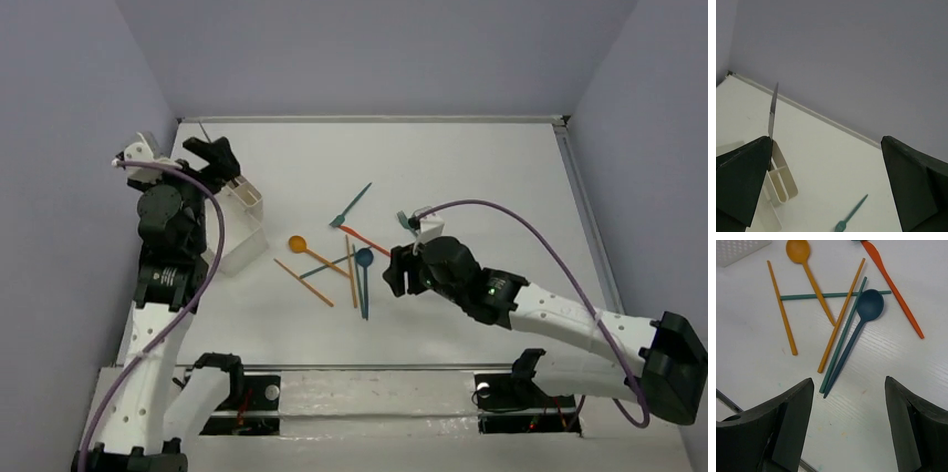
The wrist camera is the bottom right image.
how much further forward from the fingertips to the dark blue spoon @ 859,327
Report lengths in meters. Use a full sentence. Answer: To be level with the dark blue spoon @ 859,327, the gripper must still advance 0.133 meters.
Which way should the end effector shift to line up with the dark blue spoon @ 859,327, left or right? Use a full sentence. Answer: Relative to my fingers, the dark blue spoon @ 859,327 is on my right.
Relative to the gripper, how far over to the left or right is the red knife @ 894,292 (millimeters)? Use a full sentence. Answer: Compared with the fingertips, the red knife @ 894,292 sits off to the side by 63 millimeters to the right.
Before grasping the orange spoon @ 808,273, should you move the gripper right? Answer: no
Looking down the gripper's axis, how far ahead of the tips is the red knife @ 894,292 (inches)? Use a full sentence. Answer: For the fingertips to be even with the red knife @ 894,292, the arm must advance 6.6 inches.
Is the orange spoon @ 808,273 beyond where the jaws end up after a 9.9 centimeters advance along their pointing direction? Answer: yes
